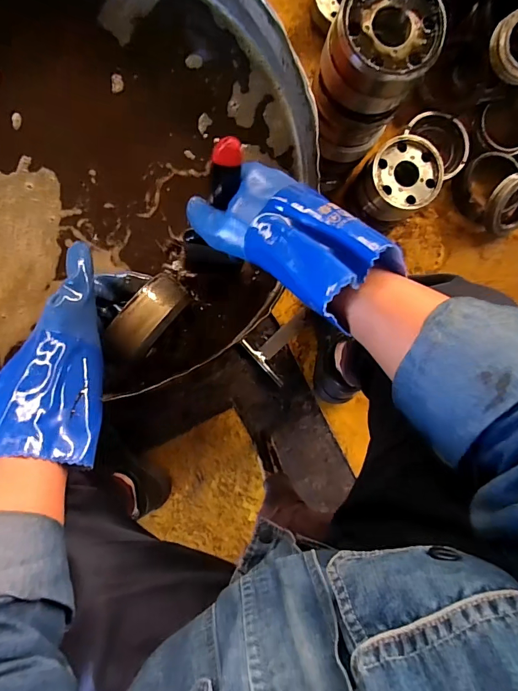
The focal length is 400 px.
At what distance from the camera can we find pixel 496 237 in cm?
76.3

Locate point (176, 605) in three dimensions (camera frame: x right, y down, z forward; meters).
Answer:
(-0.081, 0.255, 0.395)

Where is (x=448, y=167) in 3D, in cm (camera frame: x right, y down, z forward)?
(35.3, -33.1, 75.1)

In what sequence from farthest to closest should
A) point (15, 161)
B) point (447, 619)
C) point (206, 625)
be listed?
point (15, 161) → point (206, 625) → point (447, 619)

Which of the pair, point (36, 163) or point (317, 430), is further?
point (317, 430)

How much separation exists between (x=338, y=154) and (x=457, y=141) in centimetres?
24.9

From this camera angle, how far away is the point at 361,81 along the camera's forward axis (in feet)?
1.602

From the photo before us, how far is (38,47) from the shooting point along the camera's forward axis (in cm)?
45.5

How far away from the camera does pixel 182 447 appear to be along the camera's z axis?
0.760 m

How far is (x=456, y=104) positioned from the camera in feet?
2.431

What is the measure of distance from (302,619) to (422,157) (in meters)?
0.676

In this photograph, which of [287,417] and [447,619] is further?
[287,417]

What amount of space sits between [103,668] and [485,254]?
0.831 metres

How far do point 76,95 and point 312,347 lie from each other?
20.45 inches

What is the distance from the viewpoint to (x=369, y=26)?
1.480 ft

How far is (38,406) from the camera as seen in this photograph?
1.120 feet

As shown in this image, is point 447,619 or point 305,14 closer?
point 447,619

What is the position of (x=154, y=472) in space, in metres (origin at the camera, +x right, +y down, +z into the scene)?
(-0.188, 0.227, 0.722)

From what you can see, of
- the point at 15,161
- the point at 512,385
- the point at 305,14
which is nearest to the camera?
the point at 512,385

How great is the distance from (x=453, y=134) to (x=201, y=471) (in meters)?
0.777

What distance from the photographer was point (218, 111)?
1.586ft

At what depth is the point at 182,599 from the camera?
40.0 cm

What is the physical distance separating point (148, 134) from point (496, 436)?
0.469 metres
